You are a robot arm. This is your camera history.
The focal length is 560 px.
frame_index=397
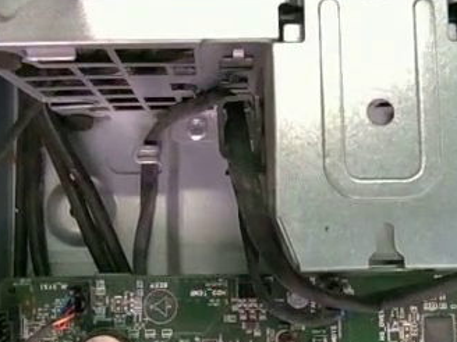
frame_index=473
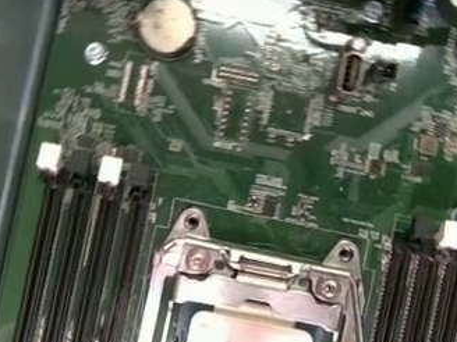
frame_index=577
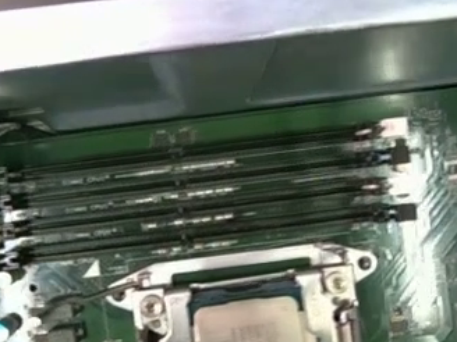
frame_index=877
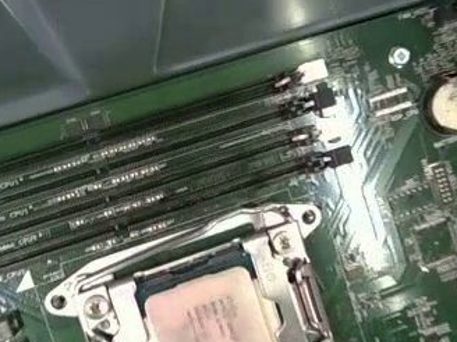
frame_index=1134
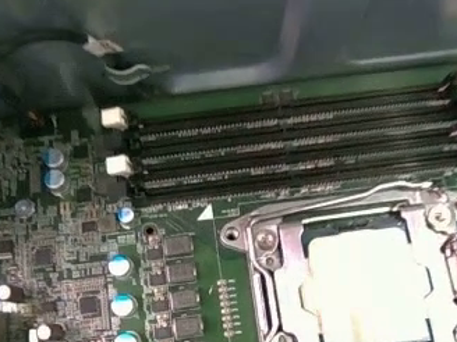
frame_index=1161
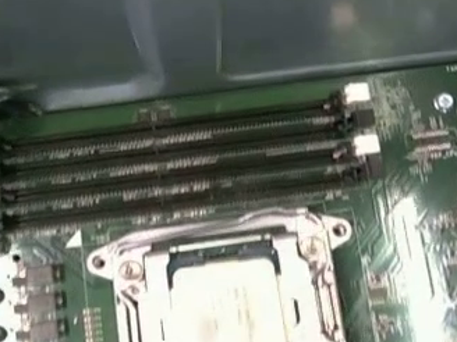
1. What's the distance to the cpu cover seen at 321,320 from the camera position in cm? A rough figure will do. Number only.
20
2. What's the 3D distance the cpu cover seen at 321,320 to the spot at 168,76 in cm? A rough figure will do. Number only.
11
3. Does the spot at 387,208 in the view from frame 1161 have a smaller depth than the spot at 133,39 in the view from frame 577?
No
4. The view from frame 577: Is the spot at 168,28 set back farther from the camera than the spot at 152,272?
No
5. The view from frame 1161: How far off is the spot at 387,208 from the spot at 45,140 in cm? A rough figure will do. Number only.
14
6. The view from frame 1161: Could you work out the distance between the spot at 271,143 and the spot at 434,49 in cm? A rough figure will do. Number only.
8
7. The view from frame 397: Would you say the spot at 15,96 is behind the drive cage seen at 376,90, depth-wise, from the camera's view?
Yes
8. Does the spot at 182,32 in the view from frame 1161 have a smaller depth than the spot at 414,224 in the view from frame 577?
Yes
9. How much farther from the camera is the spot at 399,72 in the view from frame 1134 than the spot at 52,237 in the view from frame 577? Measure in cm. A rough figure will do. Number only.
4
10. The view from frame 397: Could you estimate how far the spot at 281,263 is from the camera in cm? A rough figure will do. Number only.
14
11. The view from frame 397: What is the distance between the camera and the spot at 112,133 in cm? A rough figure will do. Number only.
22
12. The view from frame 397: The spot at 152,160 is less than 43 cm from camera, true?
Yes
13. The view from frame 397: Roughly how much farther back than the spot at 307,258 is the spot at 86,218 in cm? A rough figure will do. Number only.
9
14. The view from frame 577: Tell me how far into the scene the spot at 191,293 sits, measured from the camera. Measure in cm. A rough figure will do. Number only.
20
